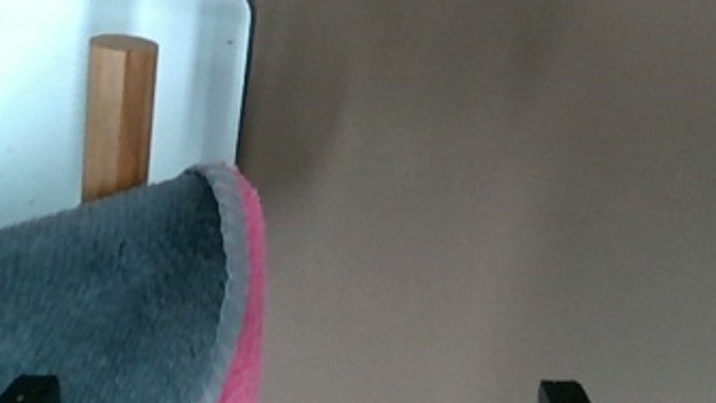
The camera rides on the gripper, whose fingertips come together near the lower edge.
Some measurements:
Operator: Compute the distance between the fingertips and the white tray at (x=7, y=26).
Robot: Approximately 16.7 cm
